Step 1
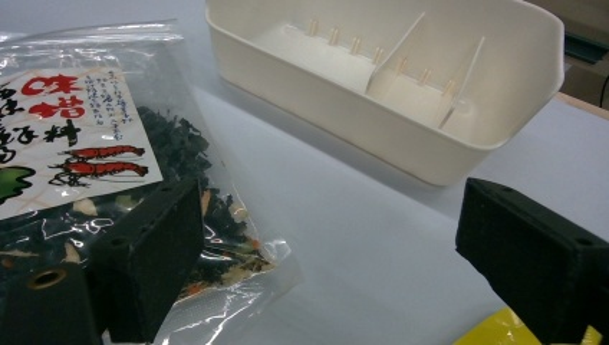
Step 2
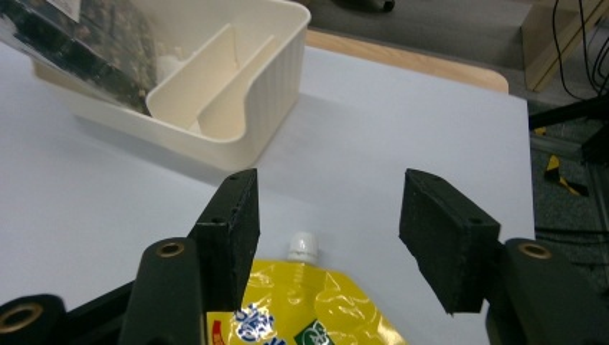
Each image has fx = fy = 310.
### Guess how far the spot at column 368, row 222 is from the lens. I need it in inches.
Estimated at 9.8in.

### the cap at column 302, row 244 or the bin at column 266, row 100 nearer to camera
Should be the cap.

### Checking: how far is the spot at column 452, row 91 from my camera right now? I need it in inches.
Around 13.6in.

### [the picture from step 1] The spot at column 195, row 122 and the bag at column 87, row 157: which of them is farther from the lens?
The spot at column 195, row 122 is further.

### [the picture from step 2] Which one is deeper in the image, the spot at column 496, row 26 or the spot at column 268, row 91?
The spot at column 496, row 26 is further.

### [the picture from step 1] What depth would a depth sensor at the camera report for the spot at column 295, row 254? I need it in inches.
About 6.8in from the camera.

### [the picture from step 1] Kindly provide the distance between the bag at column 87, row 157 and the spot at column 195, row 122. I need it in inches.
They're about 2.7in apart.

